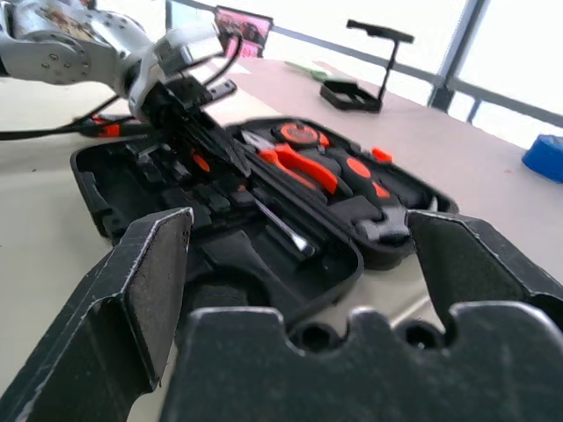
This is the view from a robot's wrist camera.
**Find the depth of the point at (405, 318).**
The depth is 0.234 m.

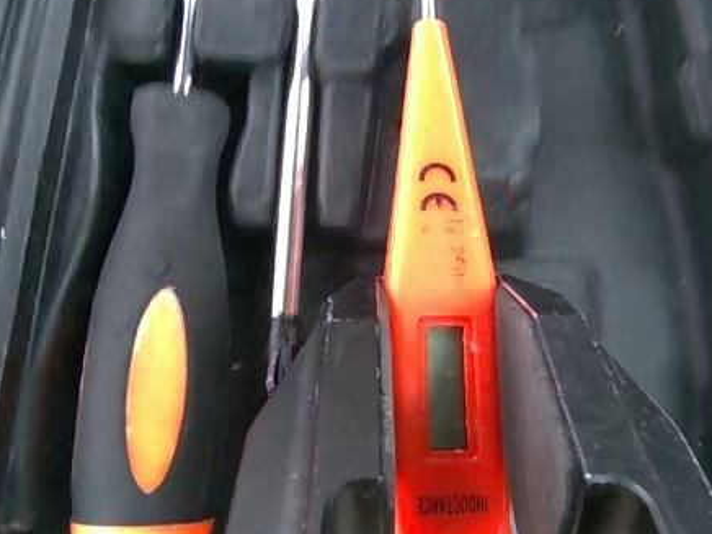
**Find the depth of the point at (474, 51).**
The depth is 0.118 m.

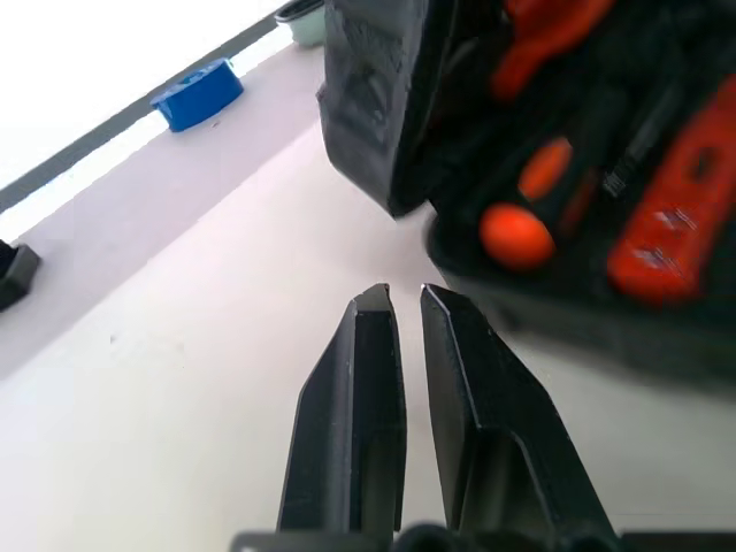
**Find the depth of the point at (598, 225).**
The depth is 0.147 m.

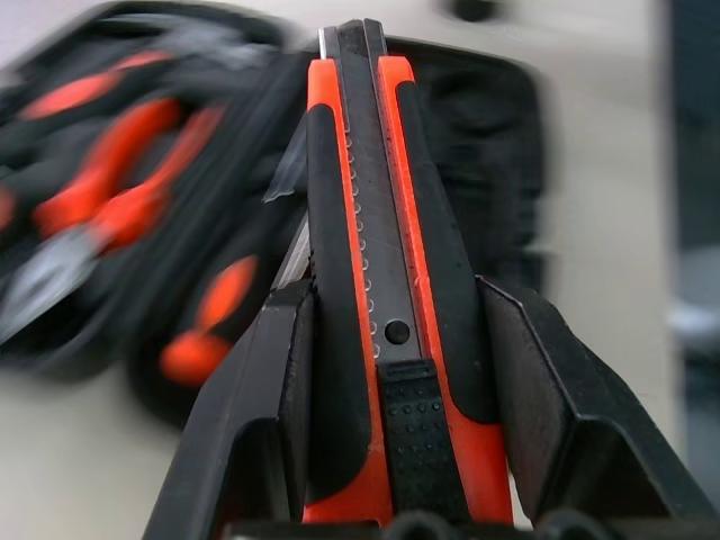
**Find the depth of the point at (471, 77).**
The depth is 0.254 m.

